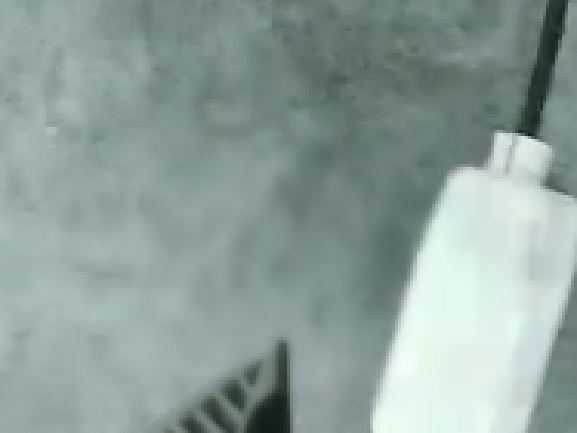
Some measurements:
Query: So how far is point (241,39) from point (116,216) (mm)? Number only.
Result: 41
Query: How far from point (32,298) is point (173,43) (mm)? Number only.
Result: 58
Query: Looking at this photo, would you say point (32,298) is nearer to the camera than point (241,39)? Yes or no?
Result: no
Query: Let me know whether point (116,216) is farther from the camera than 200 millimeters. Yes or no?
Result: no
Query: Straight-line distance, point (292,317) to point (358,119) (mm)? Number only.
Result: 41
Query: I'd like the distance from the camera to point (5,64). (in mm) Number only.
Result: 160
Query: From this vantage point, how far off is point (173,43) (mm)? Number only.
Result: 154
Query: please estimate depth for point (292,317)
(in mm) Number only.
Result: 169
